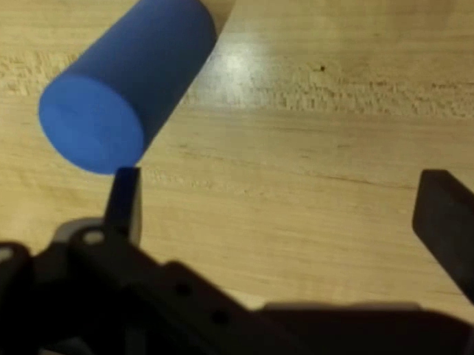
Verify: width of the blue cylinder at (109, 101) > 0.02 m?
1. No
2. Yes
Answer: 2
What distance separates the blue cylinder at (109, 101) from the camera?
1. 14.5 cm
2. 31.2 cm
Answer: 1
